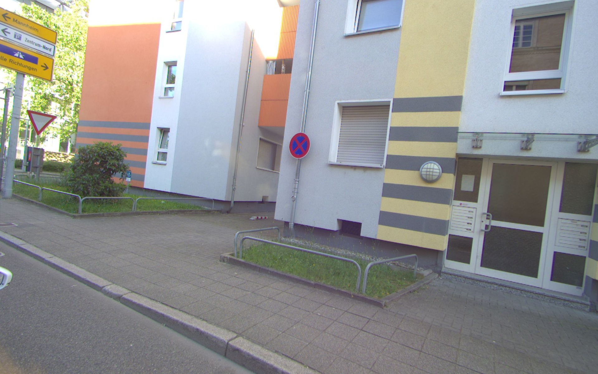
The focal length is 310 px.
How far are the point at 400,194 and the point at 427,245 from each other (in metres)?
1.05

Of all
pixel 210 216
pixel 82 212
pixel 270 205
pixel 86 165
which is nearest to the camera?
pixel 82 212

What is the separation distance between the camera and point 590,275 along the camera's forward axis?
491 cm

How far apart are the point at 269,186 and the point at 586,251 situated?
11538 millimetres

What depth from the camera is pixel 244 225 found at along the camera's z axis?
9775 millimetres

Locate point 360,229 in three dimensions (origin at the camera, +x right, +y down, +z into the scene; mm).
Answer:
(1327, 732, 6815)

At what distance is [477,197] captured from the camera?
586cm

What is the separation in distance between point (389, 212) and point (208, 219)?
632cm

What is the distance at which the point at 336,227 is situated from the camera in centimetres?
677

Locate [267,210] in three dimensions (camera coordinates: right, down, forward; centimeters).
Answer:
(-163, 73, 1516)

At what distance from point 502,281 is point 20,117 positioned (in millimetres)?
39520

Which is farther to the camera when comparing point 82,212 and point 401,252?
point 82,212

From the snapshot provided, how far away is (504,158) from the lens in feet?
18.4

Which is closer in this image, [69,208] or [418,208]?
[418,208]

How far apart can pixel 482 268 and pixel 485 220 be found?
2.85 ft

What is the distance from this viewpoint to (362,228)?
6792 millimetres

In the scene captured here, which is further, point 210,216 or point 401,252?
point 210,216

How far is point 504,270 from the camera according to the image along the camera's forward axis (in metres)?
5.61

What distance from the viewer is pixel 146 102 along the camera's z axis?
13830mm

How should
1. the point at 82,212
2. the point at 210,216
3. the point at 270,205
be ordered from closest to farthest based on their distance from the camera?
the point at 82,212 < the point at 210,216 < the point at 270,205

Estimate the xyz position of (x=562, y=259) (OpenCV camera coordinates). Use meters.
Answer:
(4.40, 1.04, 5.15)

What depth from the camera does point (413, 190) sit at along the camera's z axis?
599cm

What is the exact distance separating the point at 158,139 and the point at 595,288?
1457cm
